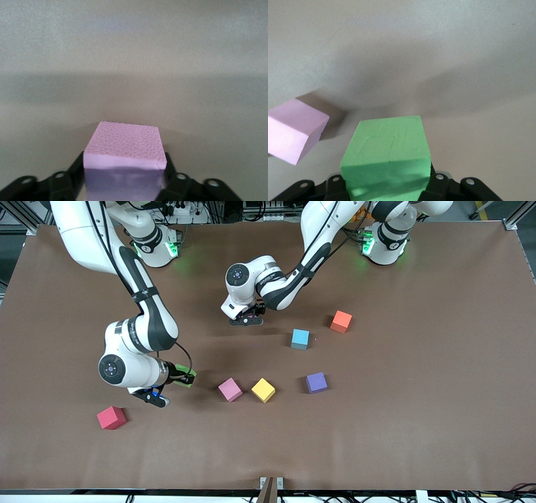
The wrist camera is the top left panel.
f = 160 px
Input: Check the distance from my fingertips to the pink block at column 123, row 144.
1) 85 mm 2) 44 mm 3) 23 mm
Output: 2) 44 mm
